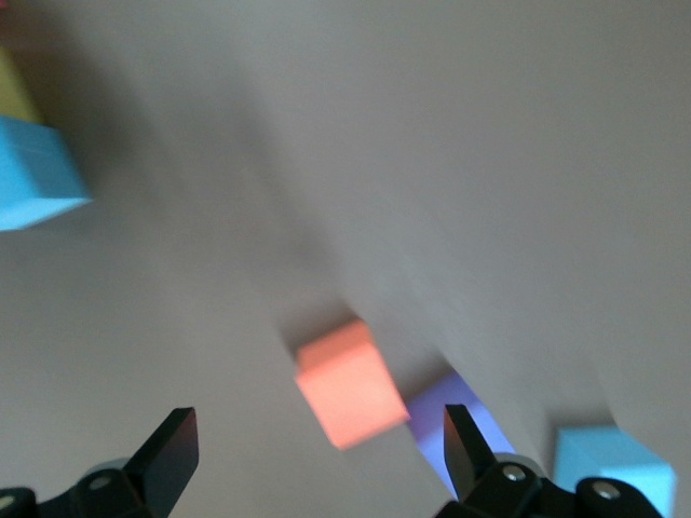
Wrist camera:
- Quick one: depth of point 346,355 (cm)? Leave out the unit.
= 29.9
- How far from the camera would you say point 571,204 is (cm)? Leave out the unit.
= 35.3
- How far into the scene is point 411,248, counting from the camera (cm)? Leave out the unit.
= 34.9
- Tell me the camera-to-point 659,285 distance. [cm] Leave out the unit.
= 36.9
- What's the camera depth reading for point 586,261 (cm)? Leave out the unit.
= 36.1
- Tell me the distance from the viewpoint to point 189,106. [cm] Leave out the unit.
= 31.7
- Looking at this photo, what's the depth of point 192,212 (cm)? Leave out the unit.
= 33.1
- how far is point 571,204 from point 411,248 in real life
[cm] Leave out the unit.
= 14.2
